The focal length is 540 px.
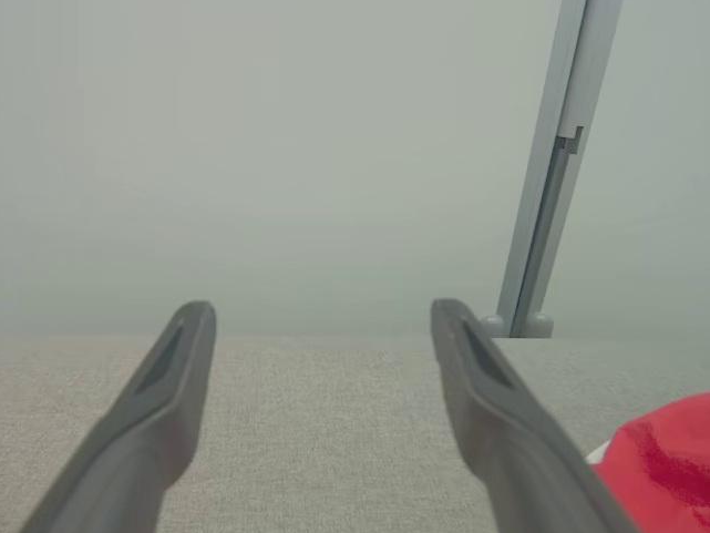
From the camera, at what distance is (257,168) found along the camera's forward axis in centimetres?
65.8

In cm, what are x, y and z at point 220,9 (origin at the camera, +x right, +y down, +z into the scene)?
(-14.4, -27.8, 58.4)

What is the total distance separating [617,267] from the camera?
79.3cm

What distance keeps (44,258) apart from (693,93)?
0.841 meters

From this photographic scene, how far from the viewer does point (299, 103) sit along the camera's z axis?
636mm

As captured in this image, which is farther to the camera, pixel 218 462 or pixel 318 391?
pixel 318 391

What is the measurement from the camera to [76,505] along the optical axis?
0.062 meters

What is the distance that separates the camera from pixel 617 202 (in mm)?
750

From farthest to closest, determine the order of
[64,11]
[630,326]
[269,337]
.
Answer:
[630,326], [64,11], [269,337]

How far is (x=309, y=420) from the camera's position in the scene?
1.110 ft

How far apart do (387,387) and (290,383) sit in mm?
68

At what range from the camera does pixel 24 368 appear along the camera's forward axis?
38.1 cm

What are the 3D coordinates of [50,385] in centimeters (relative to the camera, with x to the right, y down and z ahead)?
(-20.7, 8.1, 35.9)

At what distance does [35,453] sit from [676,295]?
0.844 metres

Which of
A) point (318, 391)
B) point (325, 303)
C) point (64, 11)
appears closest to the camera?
point (318, 391)

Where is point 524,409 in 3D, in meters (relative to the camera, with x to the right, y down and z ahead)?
(0.024, 0.020, 0.078)

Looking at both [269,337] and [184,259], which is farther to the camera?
[184,259]

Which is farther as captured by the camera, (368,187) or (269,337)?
(368,187)

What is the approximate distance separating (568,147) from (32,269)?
70.0cm

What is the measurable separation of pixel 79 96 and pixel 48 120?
4.5cm

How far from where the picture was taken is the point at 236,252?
695mm

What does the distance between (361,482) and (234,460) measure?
72 millimetres

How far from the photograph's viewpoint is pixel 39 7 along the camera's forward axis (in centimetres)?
55.4
